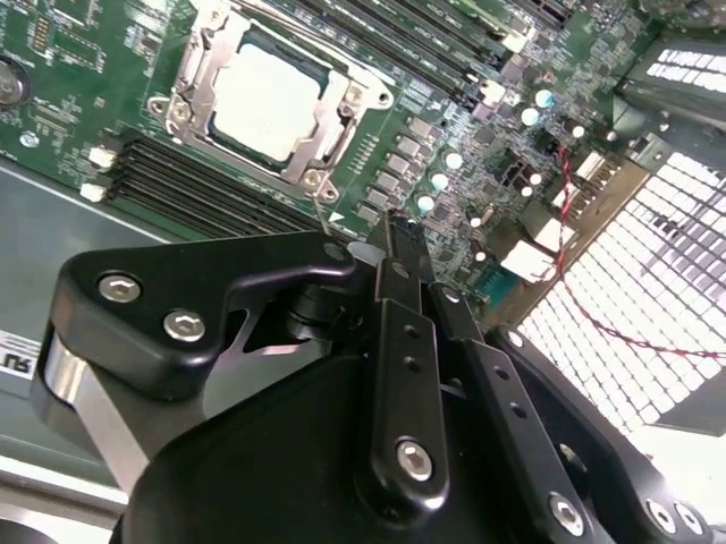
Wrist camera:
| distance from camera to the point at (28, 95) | 0.213 meters |
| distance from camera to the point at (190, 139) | 0.221 meters |
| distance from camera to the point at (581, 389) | 0.183 meters |
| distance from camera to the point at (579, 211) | 0.227 meters |
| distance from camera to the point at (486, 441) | 0.079 meters |
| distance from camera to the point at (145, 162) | 0.226 meters |
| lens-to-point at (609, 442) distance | 0.092 meters |
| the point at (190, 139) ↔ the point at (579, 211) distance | 0.198 meters |
